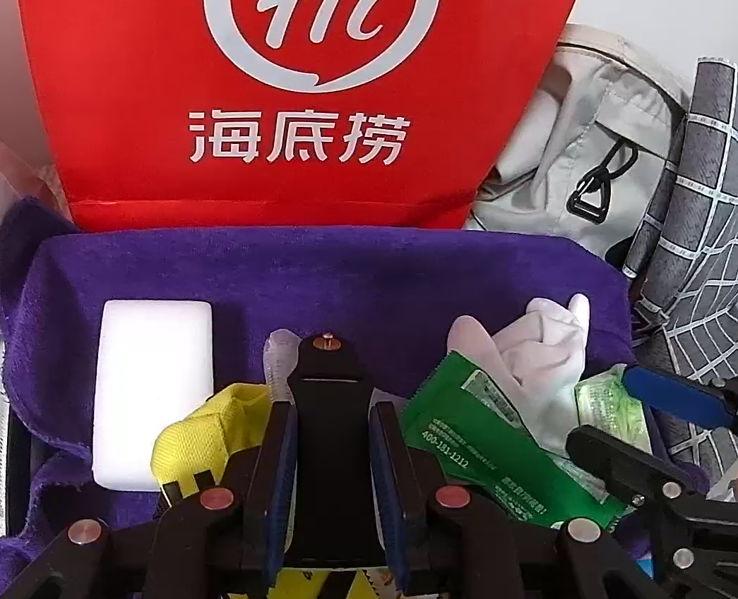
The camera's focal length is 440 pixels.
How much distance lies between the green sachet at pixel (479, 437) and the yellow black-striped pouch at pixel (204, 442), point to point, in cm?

approximately 12.4 cm

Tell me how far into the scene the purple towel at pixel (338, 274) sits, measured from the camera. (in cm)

approximately 23.2 cm

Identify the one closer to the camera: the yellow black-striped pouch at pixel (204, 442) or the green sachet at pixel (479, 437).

the yellow black-striped pouch

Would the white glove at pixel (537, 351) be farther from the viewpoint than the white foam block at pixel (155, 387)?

yes

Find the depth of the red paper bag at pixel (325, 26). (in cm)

approximately 13.5 cm

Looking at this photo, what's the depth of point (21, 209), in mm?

approximately 158 mm

